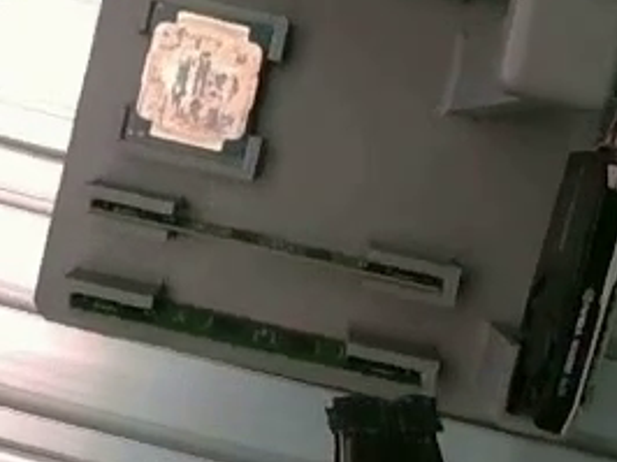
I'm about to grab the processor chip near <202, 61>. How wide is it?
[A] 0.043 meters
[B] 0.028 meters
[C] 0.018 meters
A
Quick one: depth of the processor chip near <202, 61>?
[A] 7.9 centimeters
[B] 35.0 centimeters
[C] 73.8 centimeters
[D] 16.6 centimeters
B
